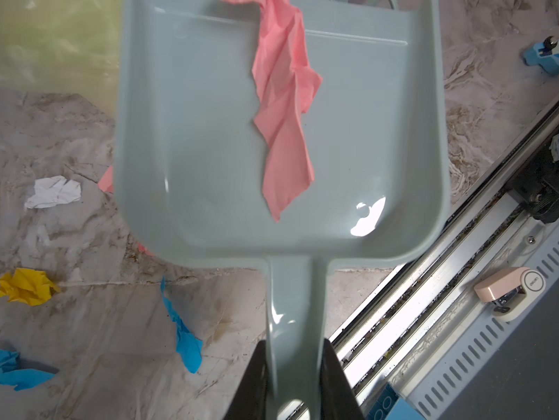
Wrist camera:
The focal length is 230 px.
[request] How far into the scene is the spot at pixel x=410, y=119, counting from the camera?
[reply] About 10.6 cm from the camera.
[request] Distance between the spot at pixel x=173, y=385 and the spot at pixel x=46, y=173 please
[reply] Best guess: 33.3 cm.
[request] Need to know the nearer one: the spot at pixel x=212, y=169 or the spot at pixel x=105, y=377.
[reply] the spot at pixel x=212, y=169
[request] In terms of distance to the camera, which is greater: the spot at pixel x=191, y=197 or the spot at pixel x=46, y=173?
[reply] The spot at pixel x=46, y=173 is further.
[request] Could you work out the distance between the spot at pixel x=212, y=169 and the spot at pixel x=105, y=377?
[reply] Estimated: 34.4 cm.
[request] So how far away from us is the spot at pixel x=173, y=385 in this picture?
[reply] It's about 28.7 cm away.
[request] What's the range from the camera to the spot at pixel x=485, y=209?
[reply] I'd estimate 30.4 cm.
